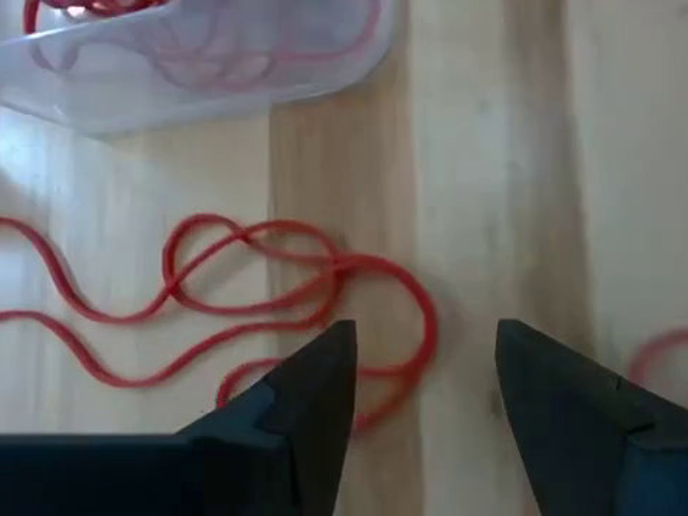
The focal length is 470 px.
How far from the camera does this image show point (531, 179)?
119 mm

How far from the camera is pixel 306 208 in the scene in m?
0.137

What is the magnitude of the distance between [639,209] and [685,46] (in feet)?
0.149

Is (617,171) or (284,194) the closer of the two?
(617,171)

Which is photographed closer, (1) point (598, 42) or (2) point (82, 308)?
(1) point (598, 42)

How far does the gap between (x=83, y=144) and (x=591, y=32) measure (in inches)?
6.35

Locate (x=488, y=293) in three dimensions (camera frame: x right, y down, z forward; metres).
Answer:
(0.038, 0.009, 0.118)

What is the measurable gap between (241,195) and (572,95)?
0.322 feet

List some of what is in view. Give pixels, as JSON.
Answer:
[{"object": "clear basket", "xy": [187, 86]}, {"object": "red band", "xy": [215, 293]}]

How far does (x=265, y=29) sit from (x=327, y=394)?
120 mm

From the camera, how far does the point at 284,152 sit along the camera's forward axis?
0.463 ft

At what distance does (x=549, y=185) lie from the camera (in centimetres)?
11.7

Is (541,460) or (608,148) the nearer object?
(541,460)

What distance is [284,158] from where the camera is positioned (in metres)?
0.141

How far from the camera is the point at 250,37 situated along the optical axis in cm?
14.8

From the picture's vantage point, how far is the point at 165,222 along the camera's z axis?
150mm

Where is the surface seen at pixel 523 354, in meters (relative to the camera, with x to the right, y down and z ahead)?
(0.034, 0.018, 0.083)

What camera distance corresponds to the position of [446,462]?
11.5cm
